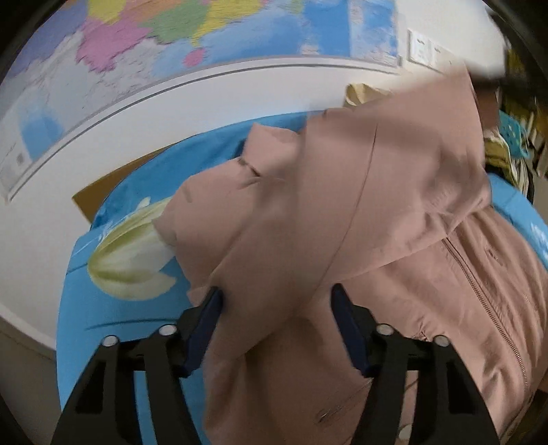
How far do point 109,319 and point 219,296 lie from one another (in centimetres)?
14.8

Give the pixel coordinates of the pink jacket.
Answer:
[360, 240]

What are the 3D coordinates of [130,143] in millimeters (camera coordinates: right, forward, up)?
(-228, 255, 146)

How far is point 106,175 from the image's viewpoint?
264 mm

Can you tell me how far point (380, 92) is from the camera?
27.7cm

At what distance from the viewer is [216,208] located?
0.584 feet

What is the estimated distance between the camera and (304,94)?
0.307 metres

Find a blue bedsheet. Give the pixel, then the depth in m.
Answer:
[120, 329], 0.148 m

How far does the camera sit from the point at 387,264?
16.6cm

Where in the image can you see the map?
[206,38]

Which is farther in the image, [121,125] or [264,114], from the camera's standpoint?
[264,114]

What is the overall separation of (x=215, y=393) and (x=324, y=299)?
0.102 meters

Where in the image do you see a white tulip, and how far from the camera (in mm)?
(130, 257), 207 mm

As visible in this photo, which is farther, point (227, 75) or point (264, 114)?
point (264, 114)

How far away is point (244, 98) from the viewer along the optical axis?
0.926 ft

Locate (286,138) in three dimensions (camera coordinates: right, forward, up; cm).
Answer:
(1.7, 27.2, 13.5)

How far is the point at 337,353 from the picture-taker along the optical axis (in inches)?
4.74

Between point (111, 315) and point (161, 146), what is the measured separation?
0.261 m

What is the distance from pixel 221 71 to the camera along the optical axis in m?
0.233

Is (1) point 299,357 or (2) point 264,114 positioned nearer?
(1) point 299,357

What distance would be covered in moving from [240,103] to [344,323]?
0.331 metres
